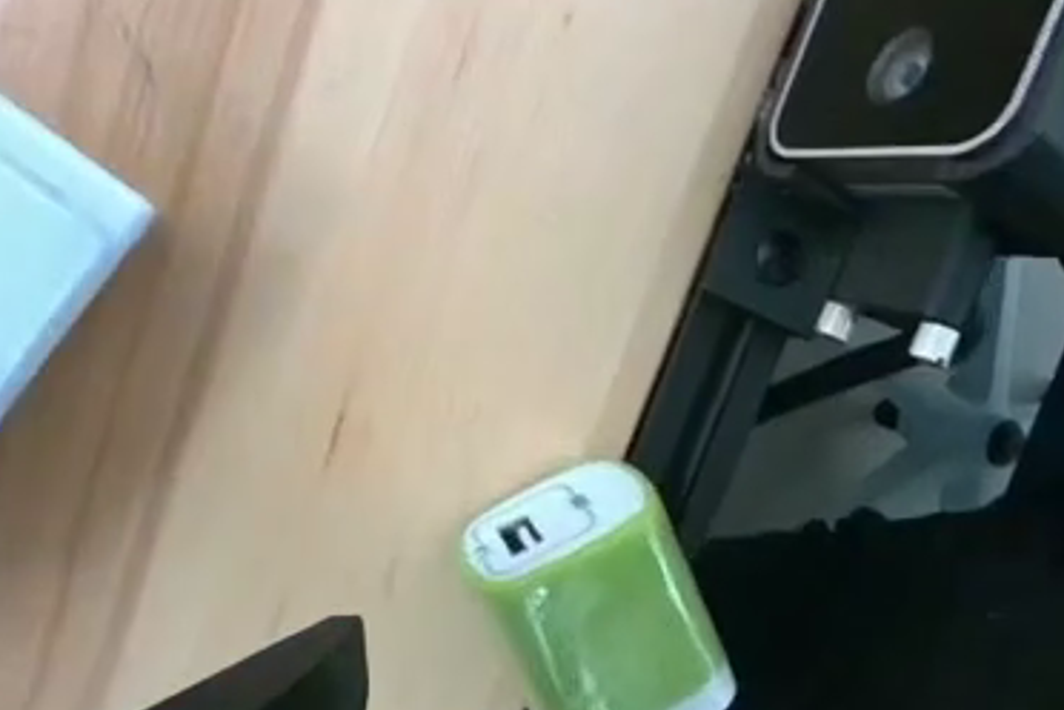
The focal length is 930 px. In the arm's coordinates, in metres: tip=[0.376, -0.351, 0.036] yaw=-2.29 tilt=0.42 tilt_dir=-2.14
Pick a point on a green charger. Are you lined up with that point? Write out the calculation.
Green charger: pixel (596, 614)
Going straight down, the gripper lands at: (616, 603)
Error right in the image ~ -0.003 m
Error up in the image ~ -0.001 m
Image right, in the arm's axes = (cos(yaw), sin(yaw)) = (cos(-2.29), sin(-2.29)) = (-0.659, -0.752)
Image up, in the arm's axes = (-sin(yaw), cos(yaw)) = (0.752, -0.659)
Move = error right * image right + error up * image up = -0.003 * (-0.659, -0.752) + (-0.001) * (0.752, -0.659) = (0.001, 0.003) m
Target = tip + move = (0.376, -0.351) + (0.001, 0.003) = (0.377, -0.348) m
Length of the move = sqrt(0.001**2 + 0.003**2) = 0.003 m
Lined up (within 0.02 m)? 0.003 < 0.02, so yes
